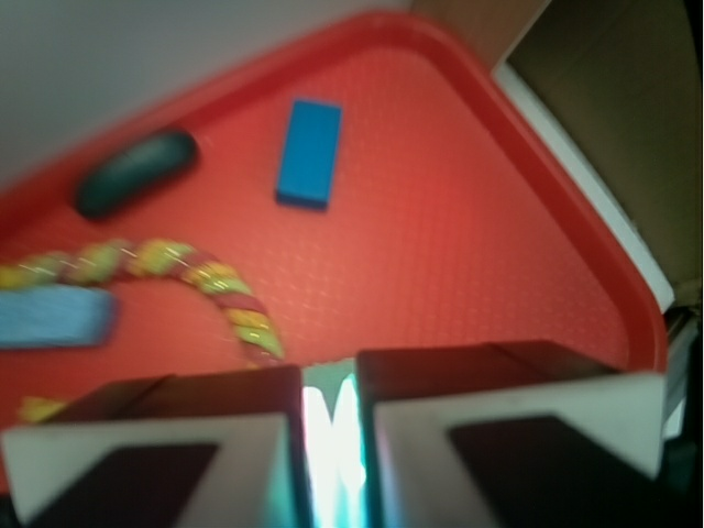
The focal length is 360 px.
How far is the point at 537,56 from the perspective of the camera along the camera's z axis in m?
0.247

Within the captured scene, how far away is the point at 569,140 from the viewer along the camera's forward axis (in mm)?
260

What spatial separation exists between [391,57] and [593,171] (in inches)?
6.73

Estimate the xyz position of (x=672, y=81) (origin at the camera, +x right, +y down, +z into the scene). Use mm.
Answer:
(197, -109, 184)

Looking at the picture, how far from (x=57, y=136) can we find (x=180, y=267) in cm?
9.7

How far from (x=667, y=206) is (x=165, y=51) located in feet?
1.074

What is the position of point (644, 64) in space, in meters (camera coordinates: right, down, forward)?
(0.185, -0.122, 0.192)

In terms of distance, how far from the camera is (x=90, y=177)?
0.615 ft

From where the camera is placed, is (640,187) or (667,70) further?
(640,187)

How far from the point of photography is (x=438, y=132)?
23.7 centimetres

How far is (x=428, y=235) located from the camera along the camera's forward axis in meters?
0.220

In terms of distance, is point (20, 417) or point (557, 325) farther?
point (557, 325)

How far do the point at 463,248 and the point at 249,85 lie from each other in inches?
6.45

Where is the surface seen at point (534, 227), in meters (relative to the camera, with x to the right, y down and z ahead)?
(0.130, -0.027, 0.232)

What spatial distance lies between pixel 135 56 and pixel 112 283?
0.119 metres

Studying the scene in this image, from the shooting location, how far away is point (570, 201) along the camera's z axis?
0.225 meters

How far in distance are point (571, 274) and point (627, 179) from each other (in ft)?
0.286

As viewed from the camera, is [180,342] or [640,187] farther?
[640,187]

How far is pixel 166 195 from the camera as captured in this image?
8.06 inches

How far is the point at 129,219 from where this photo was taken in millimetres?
199

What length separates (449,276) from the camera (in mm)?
216
